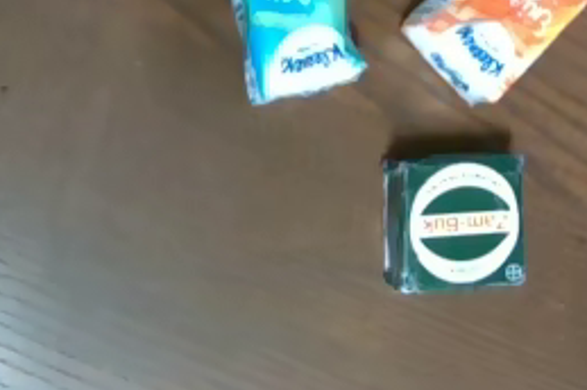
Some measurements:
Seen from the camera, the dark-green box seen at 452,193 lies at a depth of 0.340 meters.
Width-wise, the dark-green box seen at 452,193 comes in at 0.065 meters.
